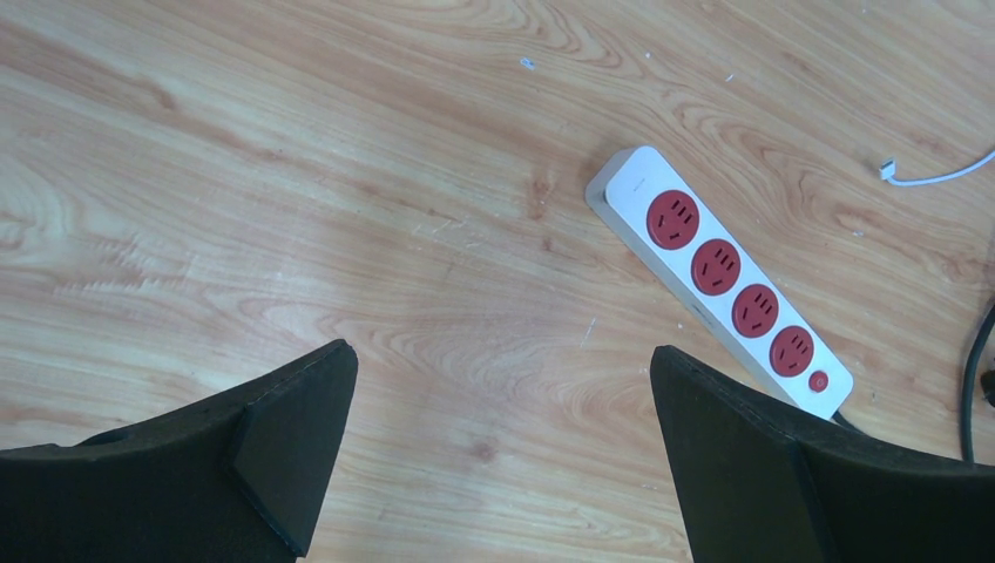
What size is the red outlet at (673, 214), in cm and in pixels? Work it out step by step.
Actual size ≈ 3.6 cm
Opposite edges: (673, 190), (673, 249)
Size in pixels = 249 − 190 = 59 px
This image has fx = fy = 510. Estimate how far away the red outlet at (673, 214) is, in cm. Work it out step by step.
Depth = focal length × actual size / size in pixels = 510 × 3.6 / 59 = 31.1 cm
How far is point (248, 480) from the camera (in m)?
0.088
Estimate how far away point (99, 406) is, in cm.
26.9
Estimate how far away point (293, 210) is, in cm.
28.3
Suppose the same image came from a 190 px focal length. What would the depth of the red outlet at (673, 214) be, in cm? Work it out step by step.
Depth = focal length × actual size / size in pixels = 190 × 3.6 / 59 = 11.6 cm
